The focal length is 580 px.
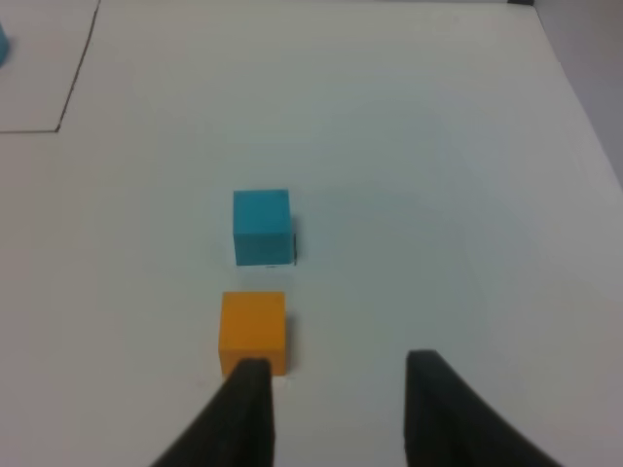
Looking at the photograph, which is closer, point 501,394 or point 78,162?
point 501,394

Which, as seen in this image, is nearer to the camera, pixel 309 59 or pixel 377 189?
pixel 377 189

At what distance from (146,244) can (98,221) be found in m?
0.045

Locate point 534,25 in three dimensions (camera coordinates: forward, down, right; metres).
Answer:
(0.650, -0.232, 0.247)

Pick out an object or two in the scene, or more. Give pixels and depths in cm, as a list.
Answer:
- orange cube (254, 332): 35.4 cm
- blue cube (261, 227): 40.2 cm

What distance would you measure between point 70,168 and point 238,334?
0.233 meters

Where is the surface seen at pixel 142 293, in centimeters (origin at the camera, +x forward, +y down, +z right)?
(41.1, 3.9, -11.6)

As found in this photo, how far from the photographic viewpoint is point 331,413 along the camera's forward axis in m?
0.360

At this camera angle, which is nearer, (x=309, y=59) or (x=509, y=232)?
(x=509, y=232)

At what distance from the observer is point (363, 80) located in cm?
58.1

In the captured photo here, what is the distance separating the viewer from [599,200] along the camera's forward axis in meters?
0.479

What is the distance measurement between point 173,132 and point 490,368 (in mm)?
327

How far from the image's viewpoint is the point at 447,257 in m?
0.441

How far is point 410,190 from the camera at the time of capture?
48.5cm

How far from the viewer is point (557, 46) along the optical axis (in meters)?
0.619

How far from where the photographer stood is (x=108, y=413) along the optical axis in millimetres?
108

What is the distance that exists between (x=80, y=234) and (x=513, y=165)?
1.172 feet

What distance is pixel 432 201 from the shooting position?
47.7 cm
